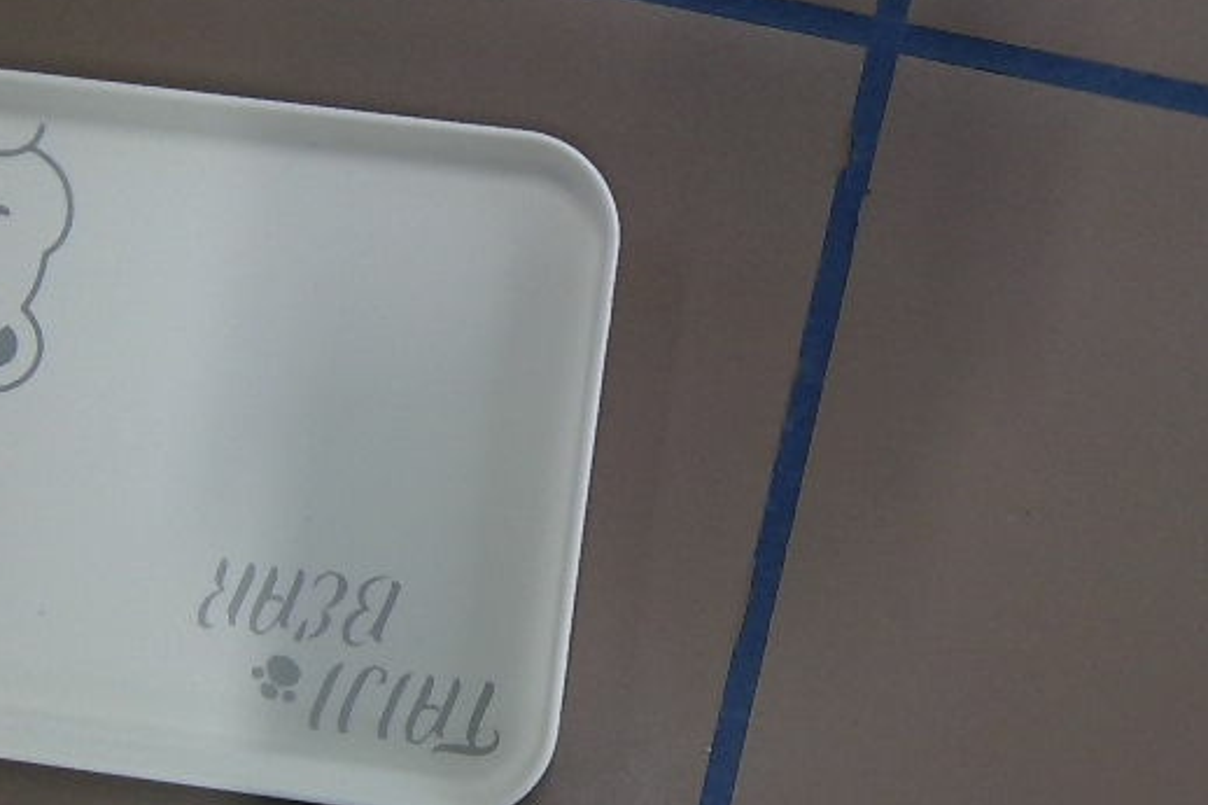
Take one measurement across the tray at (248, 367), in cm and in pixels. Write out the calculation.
Physical size ≈ 22.6 cm
Edge pixels: (179, 781), (259, 102)
Size in the image = √((259 - 179)² + (781 - 102)²) = 684 px
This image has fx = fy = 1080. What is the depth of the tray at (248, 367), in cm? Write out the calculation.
Depth = focal length · physical size / size in the image = 1080 · 22.6 / 684 = 35.7 cm
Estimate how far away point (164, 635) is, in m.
0.36
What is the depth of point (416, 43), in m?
0.36
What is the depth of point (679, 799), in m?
0.36
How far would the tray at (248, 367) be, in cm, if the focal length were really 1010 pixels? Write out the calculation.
Depth = focal length · physical size / size in the image = 1010 · 22.6 / 684 = 33.4 cm
